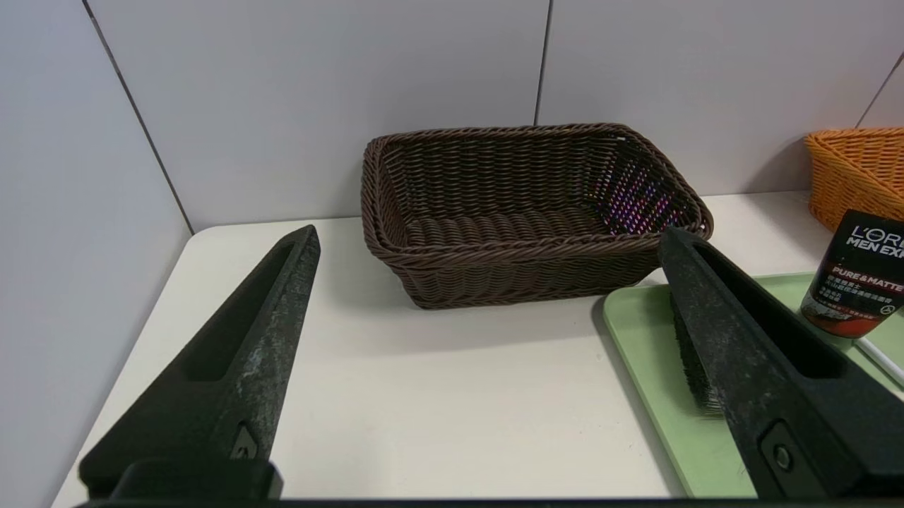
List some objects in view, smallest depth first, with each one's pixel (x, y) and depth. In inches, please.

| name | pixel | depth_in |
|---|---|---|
| black brush | [804, 420] | 2.7 |
| green tray | [704, 455] | 12.8 |
| white stick | [889, 366] | 14.8 |
| orange wicker basket | [859, 169] | 18.6 |
| dark brown wicker basket | [462, 217] | 21.0 |

